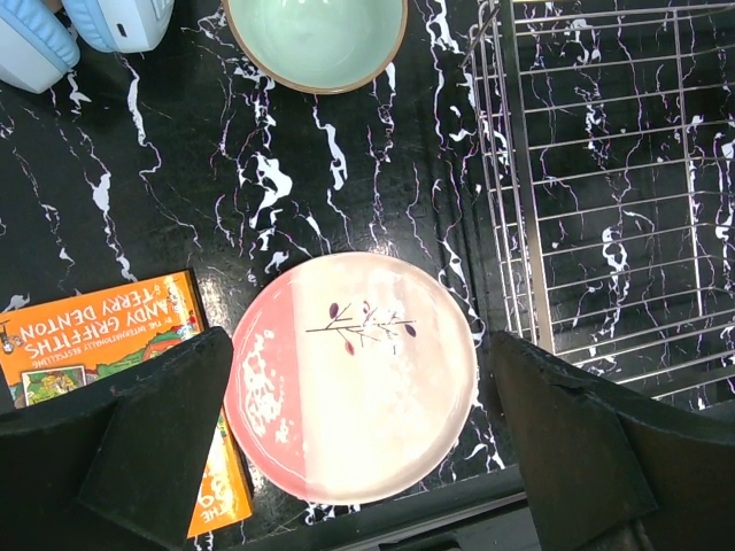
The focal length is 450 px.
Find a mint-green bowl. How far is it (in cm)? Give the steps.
Location: (319, 46)
Endpoints: (241, 47), (399, 47)
Size in the image = 399 − 241 = 158 px
Physical size ≈ 10.4 cm
Depth = focal length × physical size ÷ size in the image = 450 × 10.4 ÷ 158 = 29.6 cm
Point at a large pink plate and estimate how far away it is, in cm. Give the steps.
Location: (353, 387)
Endpoints: (335, 505), (370, 253)
Size in the image = √((370 − 335)² + (505 − 253)²) = 254 px
Physical size ≈ 21.0 cm
Depth = focal length × physical size ÷ size in the image = 450 × 21.0 ÷ 254 = 37.2 cm
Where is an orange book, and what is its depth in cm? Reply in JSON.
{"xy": [67, 343], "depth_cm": 30.8}
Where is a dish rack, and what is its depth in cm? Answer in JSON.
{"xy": [605, 108], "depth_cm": 40.7}
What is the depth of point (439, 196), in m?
0.381
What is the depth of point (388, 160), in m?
0.370
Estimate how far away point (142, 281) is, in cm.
31.7
